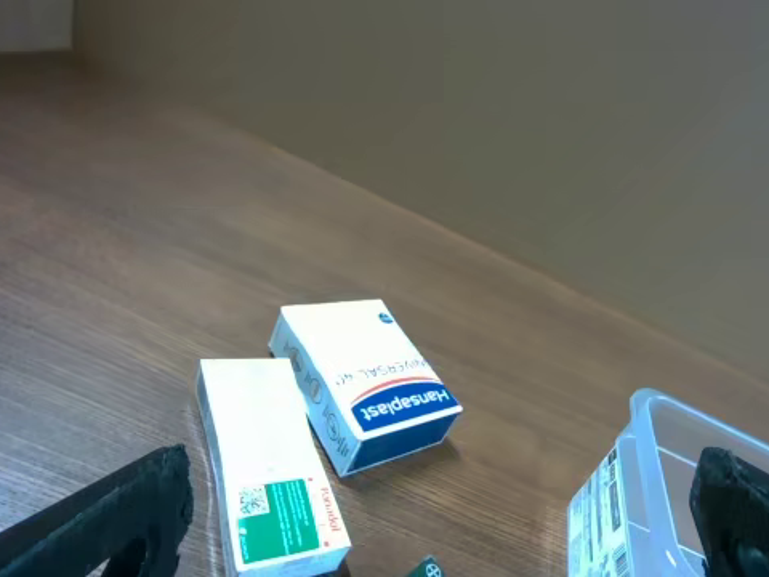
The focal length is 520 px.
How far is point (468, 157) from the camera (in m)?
0.590
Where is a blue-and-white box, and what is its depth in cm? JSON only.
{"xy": [367, 385], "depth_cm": 29.9}
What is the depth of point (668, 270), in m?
0.602
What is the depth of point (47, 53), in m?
0.586
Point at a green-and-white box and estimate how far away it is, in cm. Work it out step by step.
Pixel: (271, 481)
Edges: (213, 475), (319, 458)
Apparent span = sqrt((319 - 213)^2 + (475 - 458)^2) = 107 px
Actual span ≈ 4.9 cm
Depth = focal length * actual span / apparent span = 520 * 4.9 / 107 = 23.8 cm
